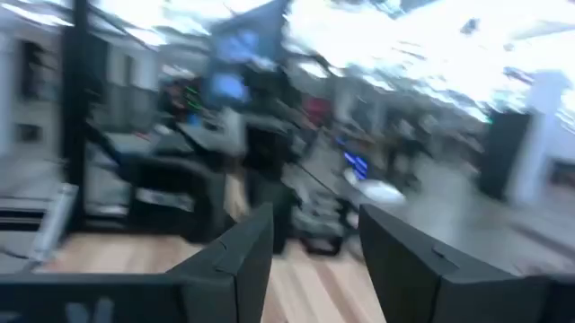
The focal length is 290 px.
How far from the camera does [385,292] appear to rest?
0.083 m

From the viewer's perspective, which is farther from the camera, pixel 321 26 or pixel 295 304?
pixel 321 26

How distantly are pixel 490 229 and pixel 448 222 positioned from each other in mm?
478

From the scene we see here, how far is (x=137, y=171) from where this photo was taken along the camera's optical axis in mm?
228

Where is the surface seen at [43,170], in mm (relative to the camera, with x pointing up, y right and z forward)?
(-80, -2538, 2991)

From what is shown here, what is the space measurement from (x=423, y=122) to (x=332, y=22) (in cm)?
193.1

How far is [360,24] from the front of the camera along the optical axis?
399.8cm

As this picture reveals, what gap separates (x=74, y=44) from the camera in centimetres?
52.8

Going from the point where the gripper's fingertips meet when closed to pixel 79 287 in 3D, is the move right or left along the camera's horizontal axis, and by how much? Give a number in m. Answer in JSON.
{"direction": "left", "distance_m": 0.036}

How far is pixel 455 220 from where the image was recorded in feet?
11.482

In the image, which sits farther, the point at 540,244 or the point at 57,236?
the point at 540,244

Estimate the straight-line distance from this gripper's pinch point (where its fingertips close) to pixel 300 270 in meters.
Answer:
0.527

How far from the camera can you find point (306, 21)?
154.98 inches

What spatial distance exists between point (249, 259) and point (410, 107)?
460.7 centimetres

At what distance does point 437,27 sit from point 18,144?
5461mm

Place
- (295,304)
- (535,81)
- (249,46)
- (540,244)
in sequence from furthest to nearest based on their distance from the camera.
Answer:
(535,81) → (540,244) → (249,46) → (295,304)

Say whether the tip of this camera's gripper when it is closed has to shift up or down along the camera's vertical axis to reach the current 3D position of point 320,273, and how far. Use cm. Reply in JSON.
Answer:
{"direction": "down", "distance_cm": 20.7}

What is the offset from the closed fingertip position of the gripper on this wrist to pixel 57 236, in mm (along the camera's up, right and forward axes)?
(-116, -432, 419)

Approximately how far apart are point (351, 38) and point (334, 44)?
252mm

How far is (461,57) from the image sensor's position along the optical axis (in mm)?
4032

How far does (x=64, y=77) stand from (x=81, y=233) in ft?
1.018

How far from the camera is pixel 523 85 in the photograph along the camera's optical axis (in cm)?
380.5

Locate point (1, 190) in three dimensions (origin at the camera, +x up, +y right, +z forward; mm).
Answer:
(-230, -2400, 2419)

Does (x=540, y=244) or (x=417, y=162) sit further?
(x=417, y=162)

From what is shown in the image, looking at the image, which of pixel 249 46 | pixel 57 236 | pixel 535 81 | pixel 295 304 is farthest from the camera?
pixel 535 81

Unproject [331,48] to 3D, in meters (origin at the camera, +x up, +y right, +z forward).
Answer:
(1.587, 0.594, 4.033)

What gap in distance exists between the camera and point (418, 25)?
4.027 m
